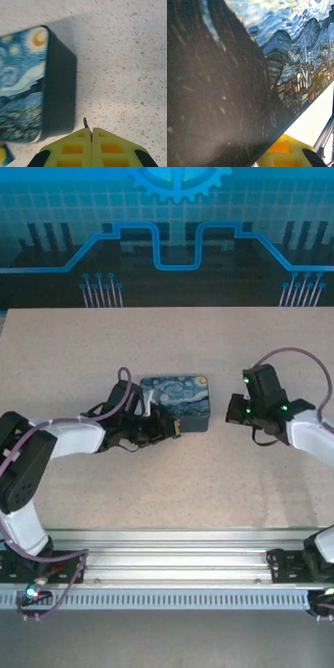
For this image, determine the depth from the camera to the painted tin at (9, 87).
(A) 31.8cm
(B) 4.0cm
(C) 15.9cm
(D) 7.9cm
C
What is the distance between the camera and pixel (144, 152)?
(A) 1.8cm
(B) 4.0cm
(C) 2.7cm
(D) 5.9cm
D
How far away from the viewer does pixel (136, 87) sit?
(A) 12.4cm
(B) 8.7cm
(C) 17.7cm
C
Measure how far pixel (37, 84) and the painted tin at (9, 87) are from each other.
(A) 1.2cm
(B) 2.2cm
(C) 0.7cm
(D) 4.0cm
D
